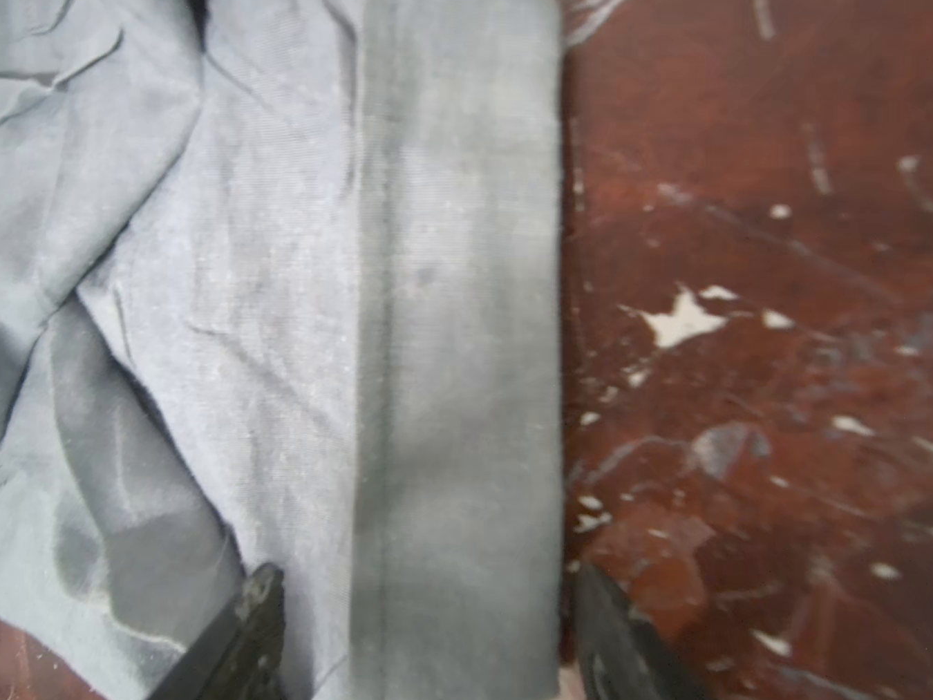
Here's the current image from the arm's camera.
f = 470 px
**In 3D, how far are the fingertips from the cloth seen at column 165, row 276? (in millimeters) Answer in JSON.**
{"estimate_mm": 100}

